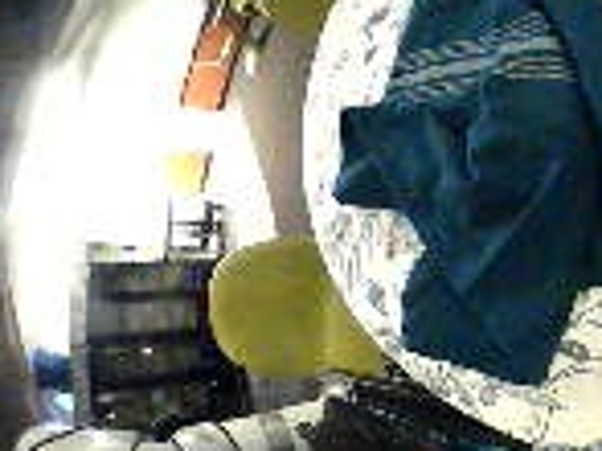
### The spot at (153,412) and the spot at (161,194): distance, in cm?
About 294.5 centimeters

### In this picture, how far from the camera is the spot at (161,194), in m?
About 4.741 meters

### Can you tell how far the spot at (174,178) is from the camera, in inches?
About 191.8 inches

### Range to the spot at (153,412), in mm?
About 3071 millimeters

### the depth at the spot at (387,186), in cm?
About 33.8 centimeters

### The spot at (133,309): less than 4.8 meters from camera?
Yes

